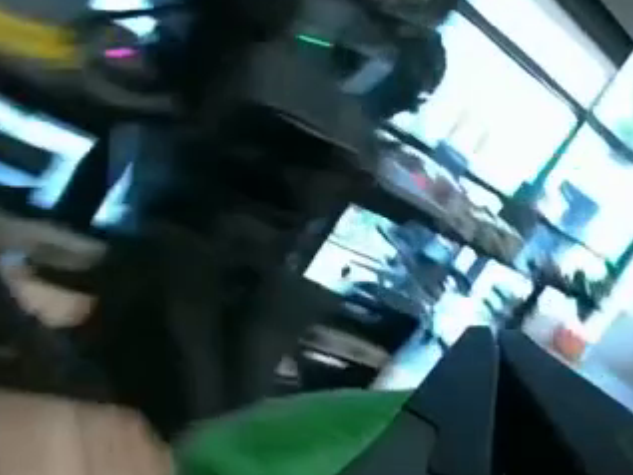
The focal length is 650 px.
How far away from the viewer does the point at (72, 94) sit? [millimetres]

approximately 818 millimetres

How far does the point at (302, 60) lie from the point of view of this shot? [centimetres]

approximately 24 centimetres

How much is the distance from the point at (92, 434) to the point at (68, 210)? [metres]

approximately 0.37 metres

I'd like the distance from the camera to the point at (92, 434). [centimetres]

approximately 55 centimetres

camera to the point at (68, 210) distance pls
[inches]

approximately 9 inches

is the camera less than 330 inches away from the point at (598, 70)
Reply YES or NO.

YES

